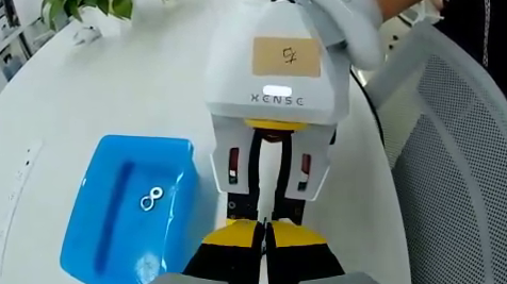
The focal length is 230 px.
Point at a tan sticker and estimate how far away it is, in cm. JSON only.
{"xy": [277, 55], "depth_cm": 8.2}
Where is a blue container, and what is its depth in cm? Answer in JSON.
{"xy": [119, 246], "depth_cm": 17.7}
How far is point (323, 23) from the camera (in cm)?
8.5
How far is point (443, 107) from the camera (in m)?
0.231
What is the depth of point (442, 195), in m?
0.201
